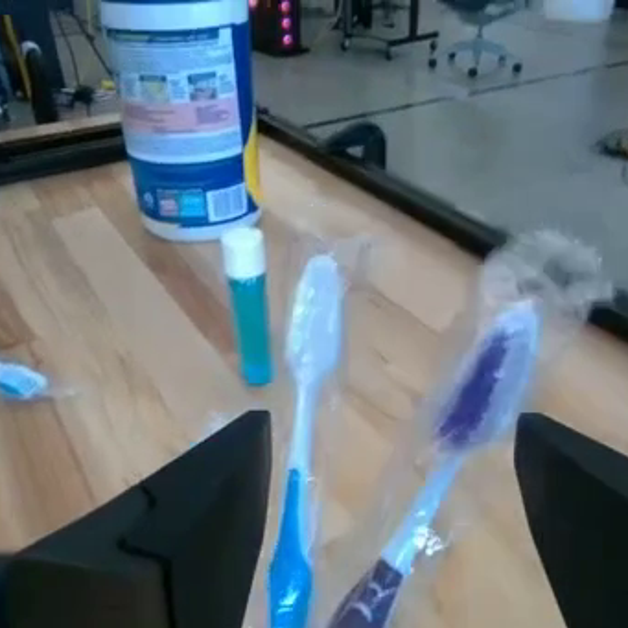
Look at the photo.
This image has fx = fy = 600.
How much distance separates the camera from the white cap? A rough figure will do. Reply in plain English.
From the lens, the white cap is about 32 cm away.
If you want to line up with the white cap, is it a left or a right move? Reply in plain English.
Relative to my fingers, the white cap is on my left.
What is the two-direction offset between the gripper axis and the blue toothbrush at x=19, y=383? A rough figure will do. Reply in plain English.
In gripper coordinates, pointing the fingers straight at the blue toothbrush at x=19, y=383 calls for a shift of 20 cm to the left and 10 cm down.
